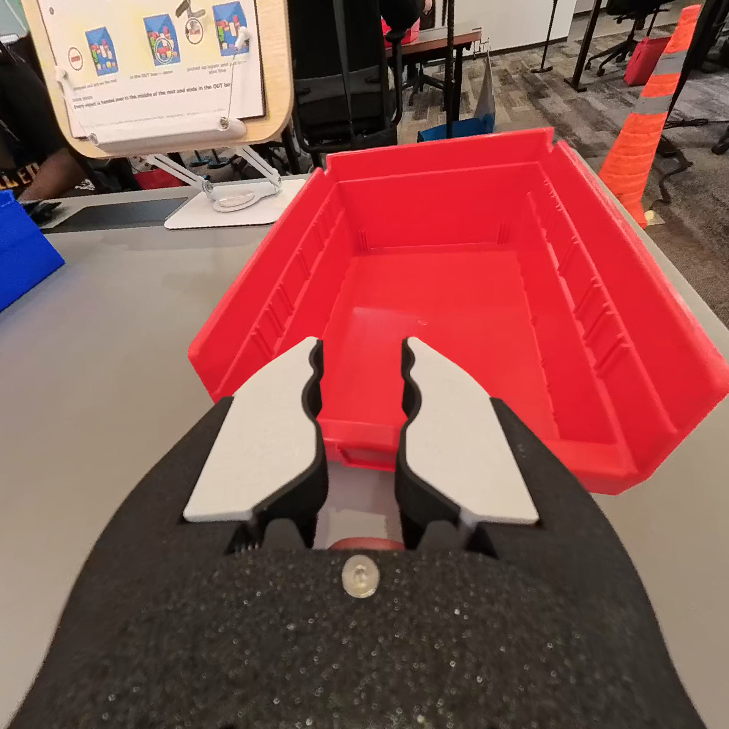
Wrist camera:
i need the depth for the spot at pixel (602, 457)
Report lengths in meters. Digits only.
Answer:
0.138
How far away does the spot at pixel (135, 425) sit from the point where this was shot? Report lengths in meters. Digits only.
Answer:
0.255
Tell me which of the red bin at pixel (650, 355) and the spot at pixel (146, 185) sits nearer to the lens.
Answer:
red bin at pixel (650, 355)
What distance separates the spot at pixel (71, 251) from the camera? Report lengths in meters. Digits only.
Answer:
0.509
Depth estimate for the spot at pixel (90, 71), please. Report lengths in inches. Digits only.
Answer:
14.9
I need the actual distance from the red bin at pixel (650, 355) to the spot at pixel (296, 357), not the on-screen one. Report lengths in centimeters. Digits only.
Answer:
15.0
